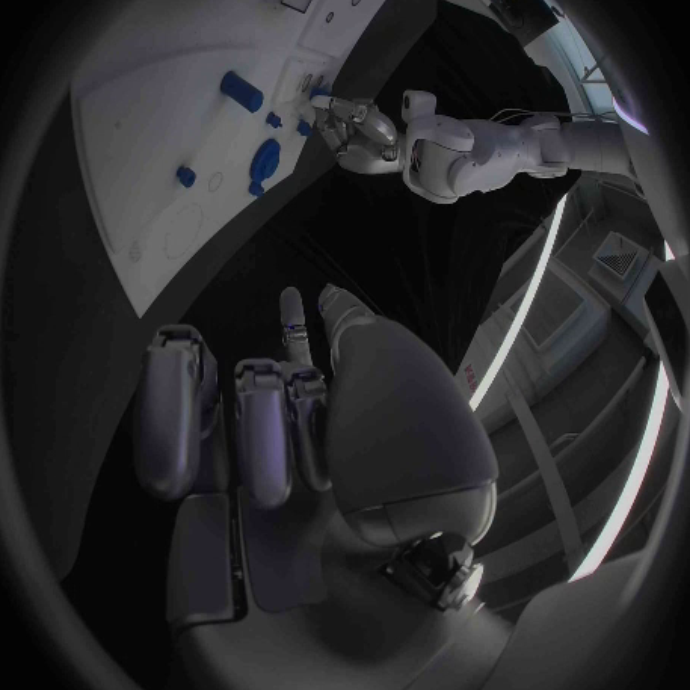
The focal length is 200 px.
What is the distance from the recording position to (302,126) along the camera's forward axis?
0.866ft

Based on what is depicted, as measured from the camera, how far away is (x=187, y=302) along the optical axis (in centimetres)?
30.3

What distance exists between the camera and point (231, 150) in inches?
6.76

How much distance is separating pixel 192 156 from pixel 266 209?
327 mm

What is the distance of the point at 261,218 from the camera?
425mm

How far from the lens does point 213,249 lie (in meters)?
0.293

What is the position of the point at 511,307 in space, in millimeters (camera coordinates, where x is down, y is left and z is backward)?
(-398, -2239, -2201)

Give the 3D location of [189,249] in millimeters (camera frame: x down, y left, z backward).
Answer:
(-103, 211, -217)

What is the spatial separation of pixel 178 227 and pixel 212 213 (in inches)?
2.48

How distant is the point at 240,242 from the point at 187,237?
213 millimetres

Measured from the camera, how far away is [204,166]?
143 millimetres

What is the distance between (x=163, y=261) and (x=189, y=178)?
106mm

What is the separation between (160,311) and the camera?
0.223m

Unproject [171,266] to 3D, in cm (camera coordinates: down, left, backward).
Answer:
(-7.9, 22.0, -19.5)

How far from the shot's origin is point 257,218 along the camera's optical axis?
39.6 cm

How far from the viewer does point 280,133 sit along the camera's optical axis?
23.9cm
